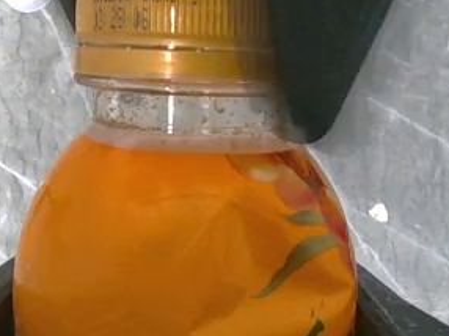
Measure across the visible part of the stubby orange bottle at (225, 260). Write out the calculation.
Real span ~ 5.5 cm
Opposite edges: (18, 260), (350, 260)
Span in pixels = 350 - 18 = 332 px
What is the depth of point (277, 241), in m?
0.09
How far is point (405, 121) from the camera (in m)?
0.31
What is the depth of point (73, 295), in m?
0.09
